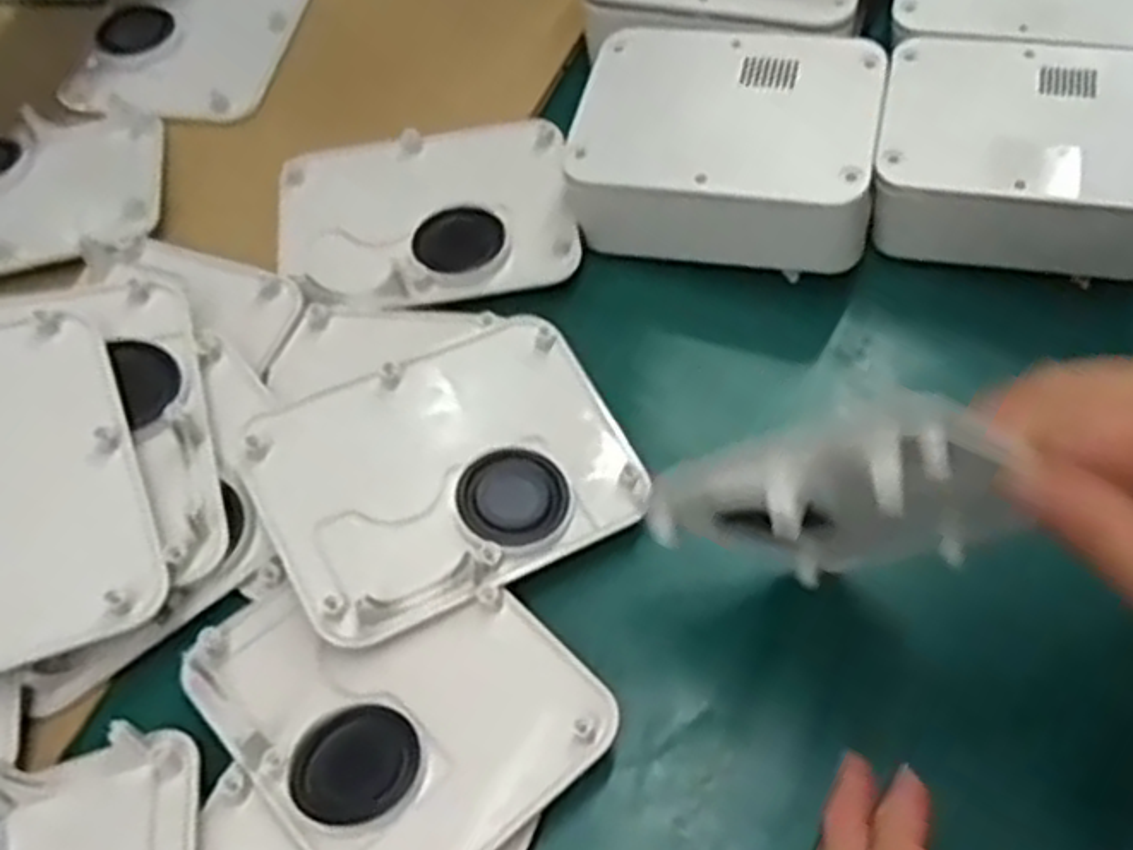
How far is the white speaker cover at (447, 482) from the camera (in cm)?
38.7
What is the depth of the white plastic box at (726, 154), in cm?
47.2
